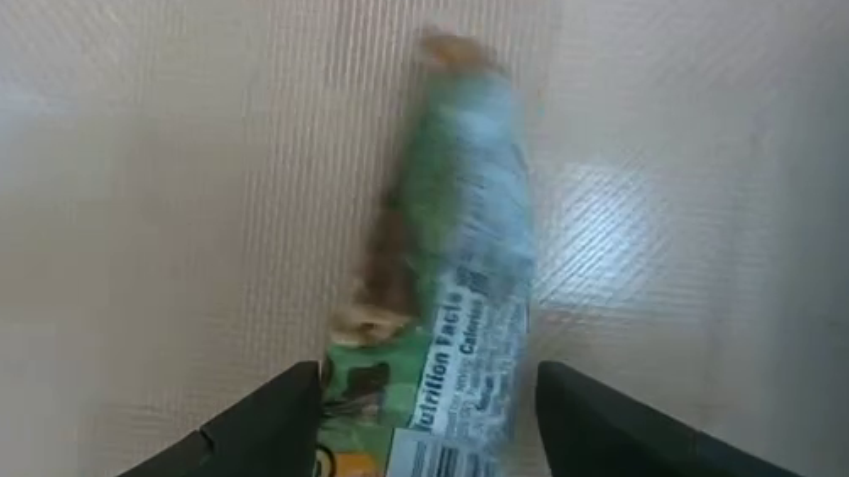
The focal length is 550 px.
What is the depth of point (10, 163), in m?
0.123
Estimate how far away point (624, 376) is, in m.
0.121
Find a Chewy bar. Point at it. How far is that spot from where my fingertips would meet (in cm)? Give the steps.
Where the fingertips would meet: at (428, 382), depth ~ 10.9 cm
Chewy bar: at (427, 347), depth ~ 10.1 cm
Ahead = object depth - fingertip depth = 10.1 - 10.9 = -0.8 cm
Right of the fingertips ~ -0.1 cm
Down from the fingertips ~ -0.8 cm
Distance = sqrt(ahead**2 + right**2 + down**2) = sqrt((-0.8)**2 + (-0.1)**2 + (-0.8)**2) = 1.1 cm
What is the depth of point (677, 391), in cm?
12.0
